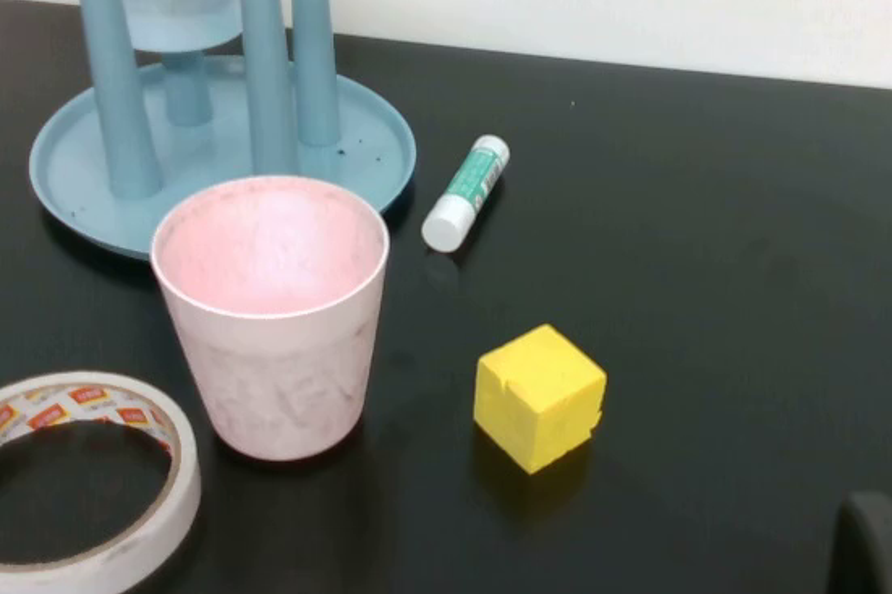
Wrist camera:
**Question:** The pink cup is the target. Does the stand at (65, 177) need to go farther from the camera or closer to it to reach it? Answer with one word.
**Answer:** Closer.

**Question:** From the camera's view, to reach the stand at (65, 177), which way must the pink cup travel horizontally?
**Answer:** Left.

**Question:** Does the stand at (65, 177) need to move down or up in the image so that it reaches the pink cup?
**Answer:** Down.

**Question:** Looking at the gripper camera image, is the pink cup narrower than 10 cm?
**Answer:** Yes.

